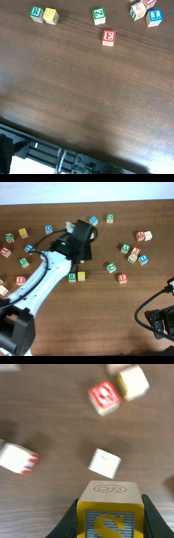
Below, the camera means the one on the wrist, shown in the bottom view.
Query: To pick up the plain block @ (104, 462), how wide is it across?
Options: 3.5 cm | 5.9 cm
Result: 3.5 cm
